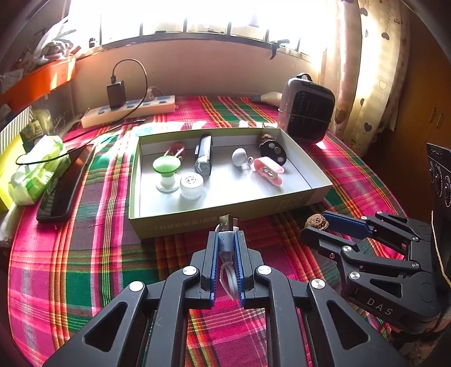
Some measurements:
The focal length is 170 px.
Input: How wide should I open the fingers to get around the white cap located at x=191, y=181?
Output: 2.6 cm.
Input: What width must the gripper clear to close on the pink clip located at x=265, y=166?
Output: 2.7 cm.
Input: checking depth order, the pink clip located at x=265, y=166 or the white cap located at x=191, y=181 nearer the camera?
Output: The white cap.
